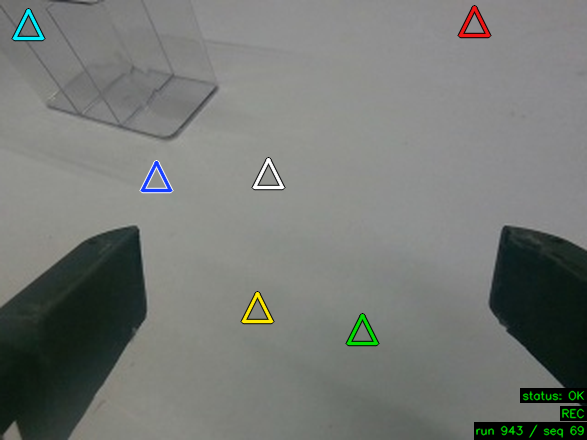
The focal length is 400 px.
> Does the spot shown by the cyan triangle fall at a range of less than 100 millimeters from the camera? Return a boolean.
False
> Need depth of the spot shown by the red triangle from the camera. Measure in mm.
Around 275 millimeters
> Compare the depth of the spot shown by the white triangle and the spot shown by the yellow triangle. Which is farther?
The spot shown by the white triangle
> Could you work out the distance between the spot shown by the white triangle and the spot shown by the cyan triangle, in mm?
Around 155 millimeters
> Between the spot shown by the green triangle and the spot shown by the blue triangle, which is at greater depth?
The spot shown by the blue triangle
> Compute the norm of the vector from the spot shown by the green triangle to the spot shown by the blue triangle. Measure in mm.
Around 146 millimeters
